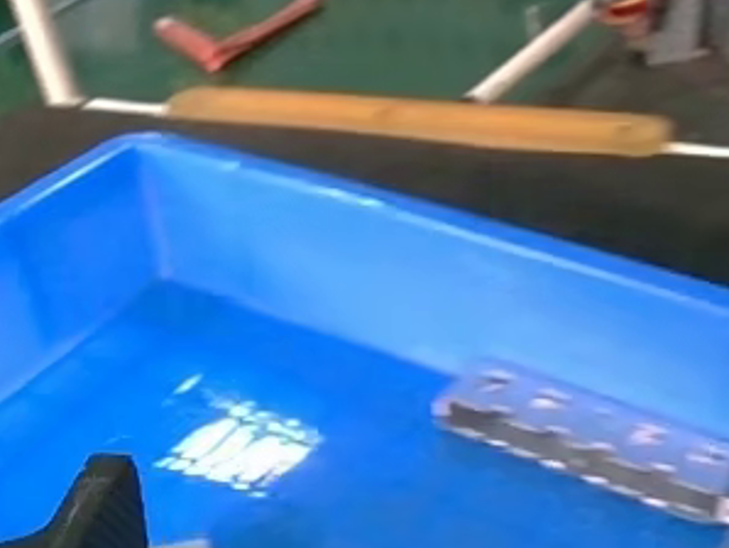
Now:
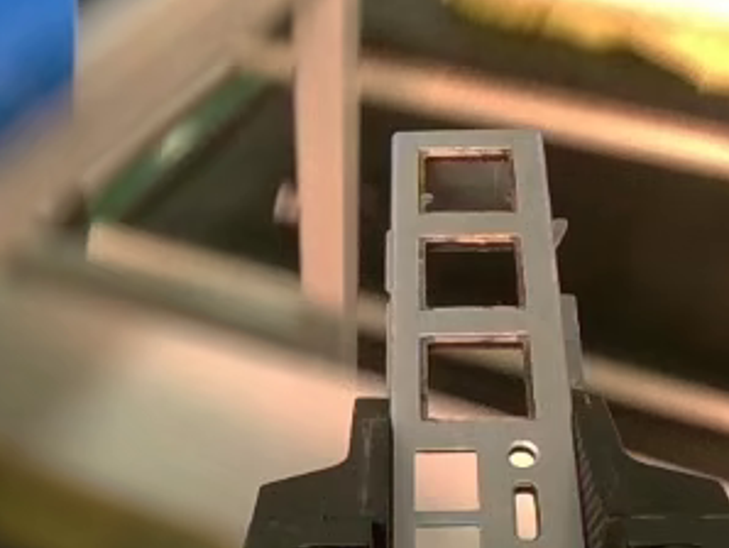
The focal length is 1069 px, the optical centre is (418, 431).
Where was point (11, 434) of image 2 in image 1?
out of view
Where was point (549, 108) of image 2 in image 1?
out of view
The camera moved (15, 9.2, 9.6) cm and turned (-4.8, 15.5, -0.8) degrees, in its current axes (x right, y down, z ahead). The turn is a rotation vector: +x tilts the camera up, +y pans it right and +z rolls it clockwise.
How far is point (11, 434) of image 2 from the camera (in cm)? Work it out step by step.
Same point in image 1: out of view, so can't triangulate
Estimated depth ≈ 52.2 cm
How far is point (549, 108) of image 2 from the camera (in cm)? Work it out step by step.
Same point in image 1: out of view, so can't triangulate
Estimated depth ≈ 87.9 cm
